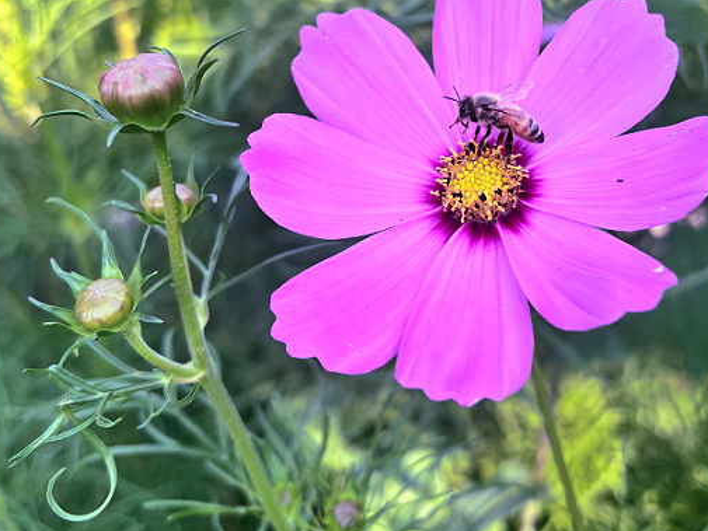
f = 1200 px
1. How long is the bee located at (498,114) from one end to the other?
1.5cm
2. How far into the scene is the purple flower located at (477,181), counting from the camera?
16.8cm
3. How much jaw opening does the purple flower located at (477,181) require?
6.3cm
4. Jaw opening for the flower disc florets located at (480,181)?
1.3cm
5. Give me the depth of the bee located at (498,114).
17.1cm
